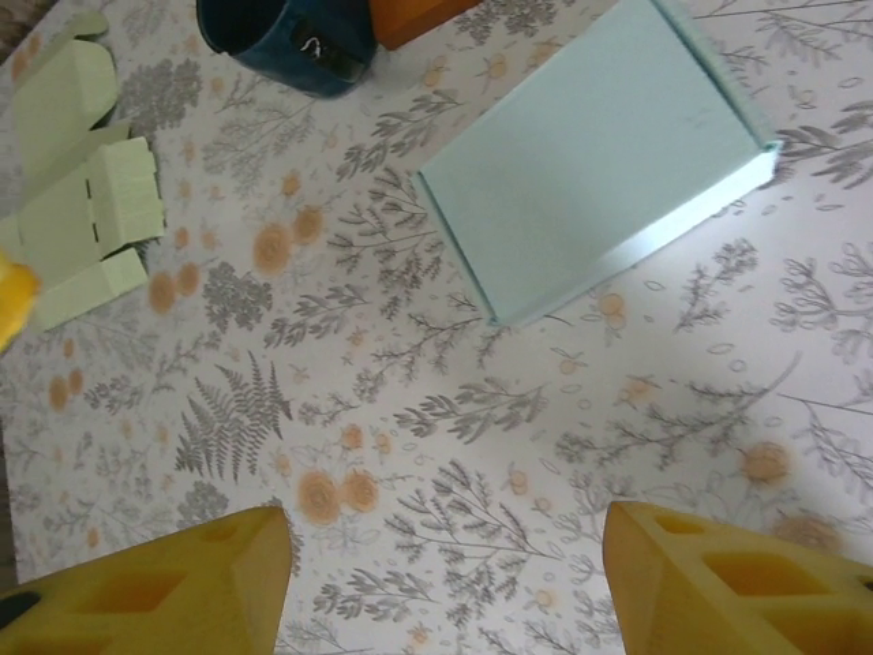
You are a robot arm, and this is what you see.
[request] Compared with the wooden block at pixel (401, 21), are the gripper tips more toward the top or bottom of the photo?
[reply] bottom
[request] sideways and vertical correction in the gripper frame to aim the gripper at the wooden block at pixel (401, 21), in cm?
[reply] 2 cm to the left, 11 cm up
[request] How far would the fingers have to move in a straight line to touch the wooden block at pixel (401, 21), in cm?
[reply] 35 cm
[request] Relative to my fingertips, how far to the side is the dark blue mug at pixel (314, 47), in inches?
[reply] 3 in to the left
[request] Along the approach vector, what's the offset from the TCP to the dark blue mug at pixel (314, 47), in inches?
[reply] 11 in
